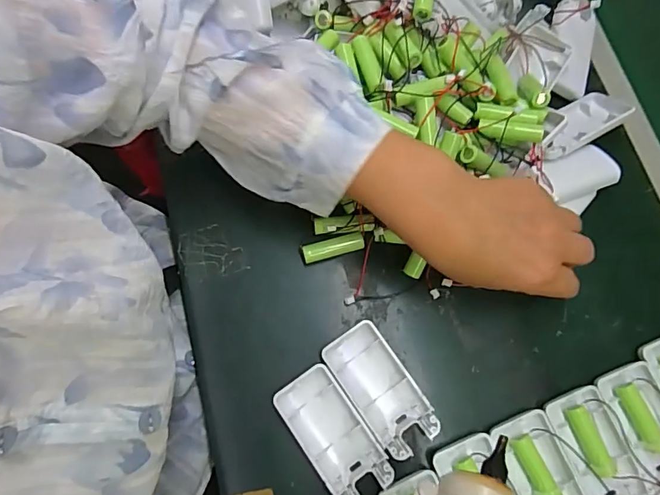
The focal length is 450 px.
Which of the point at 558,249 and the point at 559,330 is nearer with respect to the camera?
the point at 558,249

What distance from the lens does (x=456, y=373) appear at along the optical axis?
0.345 m

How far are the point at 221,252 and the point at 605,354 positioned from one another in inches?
12.42

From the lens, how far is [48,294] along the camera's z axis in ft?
0.649

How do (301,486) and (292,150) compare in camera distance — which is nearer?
(292,150)

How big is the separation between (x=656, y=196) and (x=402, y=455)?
31.0 centimetres

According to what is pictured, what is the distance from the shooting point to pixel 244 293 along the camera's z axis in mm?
357

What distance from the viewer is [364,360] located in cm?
34.3

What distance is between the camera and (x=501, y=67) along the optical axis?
14.88 inches

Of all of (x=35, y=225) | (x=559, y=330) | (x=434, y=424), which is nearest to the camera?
(x=35, y=225)

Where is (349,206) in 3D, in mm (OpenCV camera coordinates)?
(16, -33, 366)

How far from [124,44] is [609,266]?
1.252 ft

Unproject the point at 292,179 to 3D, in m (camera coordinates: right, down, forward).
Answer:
(-0.025, -0.046, 0.303)

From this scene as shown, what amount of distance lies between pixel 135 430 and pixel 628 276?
0.379m

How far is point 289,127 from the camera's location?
0.912 feet

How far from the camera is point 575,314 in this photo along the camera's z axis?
0.360 meters

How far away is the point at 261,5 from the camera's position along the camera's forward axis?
1.307ft

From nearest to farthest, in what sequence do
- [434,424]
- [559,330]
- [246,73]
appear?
[246,73] < [434,424] < [559,330]

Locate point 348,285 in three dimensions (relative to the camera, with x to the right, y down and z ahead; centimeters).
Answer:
(1.5, 3.1, 36.1)

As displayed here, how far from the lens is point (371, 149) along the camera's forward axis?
0.903ft

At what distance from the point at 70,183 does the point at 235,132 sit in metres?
0.105

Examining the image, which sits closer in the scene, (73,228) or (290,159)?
(73,228)

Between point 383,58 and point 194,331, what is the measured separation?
261mm
